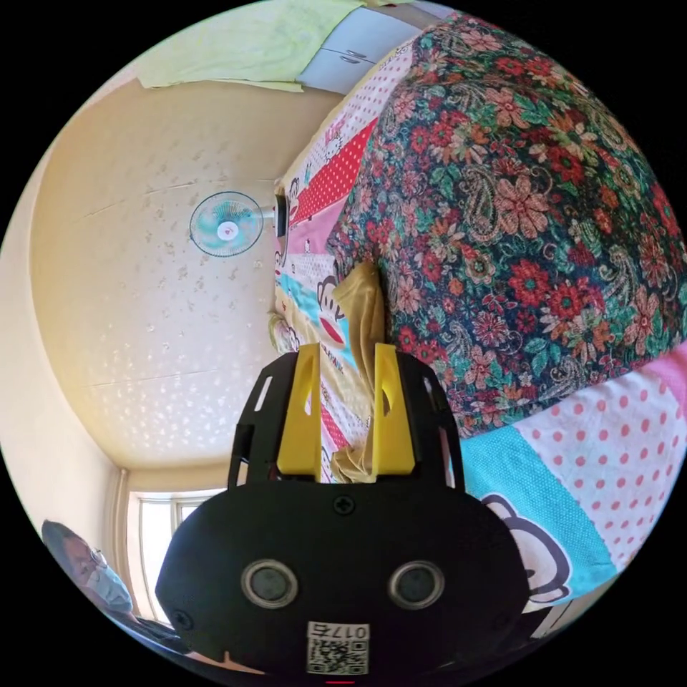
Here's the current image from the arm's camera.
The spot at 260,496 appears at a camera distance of 4.5cm.
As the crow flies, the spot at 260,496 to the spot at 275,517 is 0.8cm.
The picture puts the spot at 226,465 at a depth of 205.5cm.
